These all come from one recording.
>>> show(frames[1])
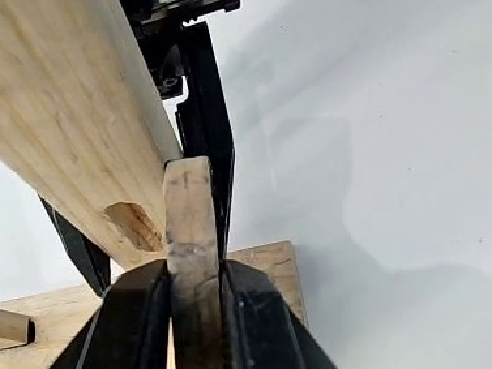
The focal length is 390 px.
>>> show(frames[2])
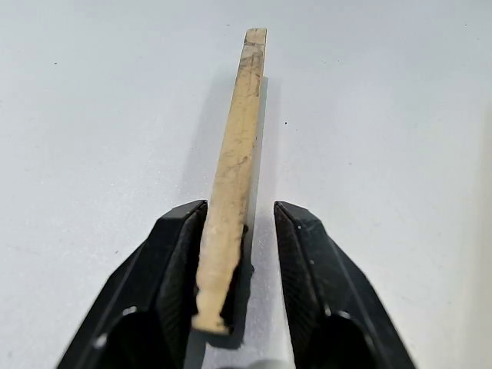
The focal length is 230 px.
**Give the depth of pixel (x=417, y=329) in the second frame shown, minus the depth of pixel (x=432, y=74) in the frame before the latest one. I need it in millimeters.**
-163 mm.

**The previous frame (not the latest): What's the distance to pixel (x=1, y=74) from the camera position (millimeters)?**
About 75 mm.

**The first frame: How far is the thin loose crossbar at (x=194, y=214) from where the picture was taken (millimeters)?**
About 95 mm.

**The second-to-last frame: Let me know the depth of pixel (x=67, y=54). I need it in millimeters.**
About 75 mm.

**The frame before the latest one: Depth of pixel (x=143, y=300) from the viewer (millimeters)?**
About 73 mm.

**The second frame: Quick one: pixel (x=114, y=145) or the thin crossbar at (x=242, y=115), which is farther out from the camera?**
Pixel (x=114, y=145).

